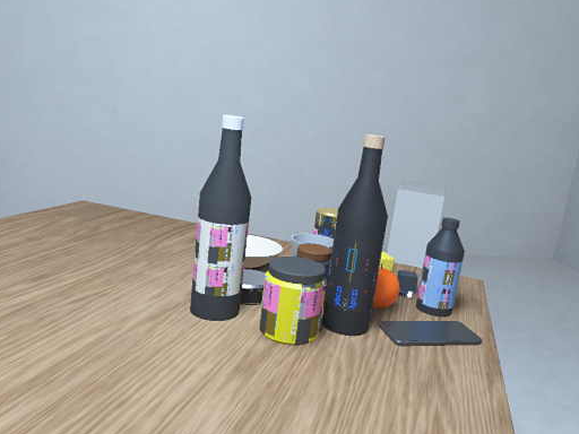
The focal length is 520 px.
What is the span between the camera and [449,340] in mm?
784

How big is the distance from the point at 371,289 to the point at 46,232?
716mm

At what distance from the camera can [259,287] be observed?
84.7 centimetres

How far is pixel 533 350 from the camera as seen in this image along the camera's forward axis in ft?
7.387

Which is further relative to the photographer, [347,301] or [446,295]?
[446,295]

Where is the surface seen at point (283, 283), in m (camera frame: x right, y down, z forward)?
(-0.008, 0.091, 0.711)

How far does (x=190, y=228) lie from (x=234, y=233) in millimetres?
536

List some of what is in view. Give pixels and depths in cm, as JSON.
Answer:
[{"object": "phone", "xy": [429, 333], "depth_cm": 80.0}, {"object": "bottle", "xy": [222, 232], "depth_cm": 74.8}]

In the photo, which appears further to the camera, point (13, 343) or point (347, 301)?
point (347, 301)

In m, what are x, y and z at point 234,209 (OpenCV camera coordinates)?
(-0.078, -0.010, 0.745)

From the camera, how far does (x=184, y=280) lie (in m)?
0.926

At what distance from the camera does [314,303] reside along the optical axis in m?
0.720

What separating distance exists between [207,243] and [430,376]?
0.362 m

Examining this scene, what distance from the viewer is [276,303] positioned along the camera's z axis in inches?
28.21

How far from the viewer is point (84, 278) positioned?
883 mm

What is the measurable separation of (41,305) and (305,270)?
0.387 m

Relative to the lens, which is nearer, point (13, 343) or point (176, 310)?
point (13, 343)

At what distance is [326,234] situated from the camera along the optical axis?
1054mm
